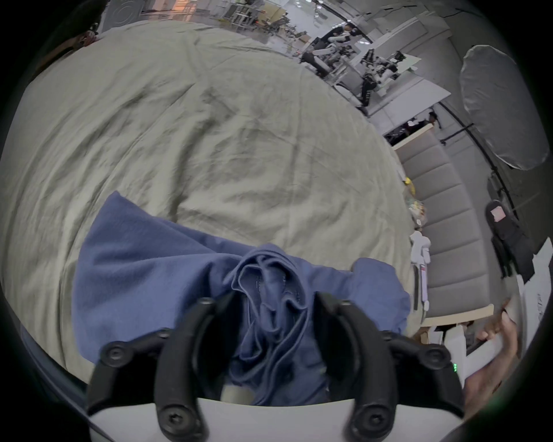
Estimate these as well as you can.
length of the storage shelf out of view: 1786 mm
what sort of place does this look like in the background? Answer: it looks like an indoor workshop or lab with equipment around.
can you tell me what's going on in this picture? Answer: a gripper with two black fingers is at a bunched-up blue garment lying on a pale green sheet.
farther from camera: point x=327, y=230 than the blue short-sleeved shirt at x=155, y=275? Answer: Yep
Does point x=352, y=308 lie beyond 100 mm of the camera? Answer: Nope
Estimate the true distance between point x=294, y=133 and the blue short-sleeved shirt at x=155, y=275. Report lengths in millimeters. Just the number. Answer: 284
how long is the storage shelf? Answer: the storage shelf is 1786 mm long.
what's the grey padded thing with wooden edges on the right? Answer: a cushioned seat or bench
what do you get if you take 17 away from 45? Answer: 28
